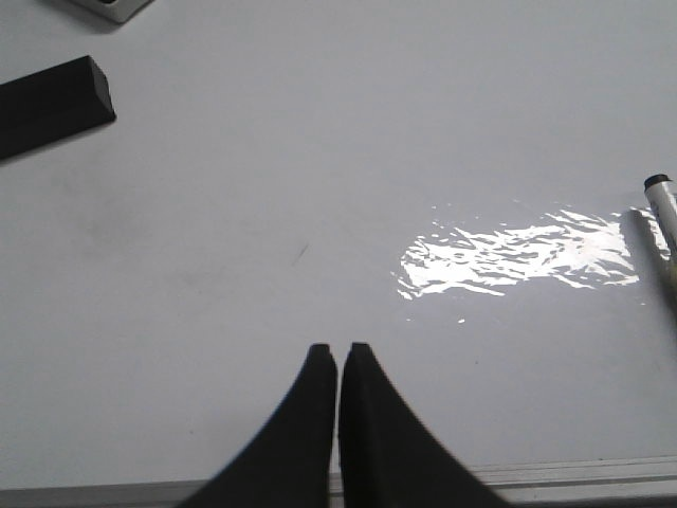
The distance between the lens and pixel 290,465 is 69 mm.
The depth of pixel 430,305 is 311 mm.
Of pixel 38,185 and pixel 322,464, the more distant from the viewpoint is pixel 38,185.
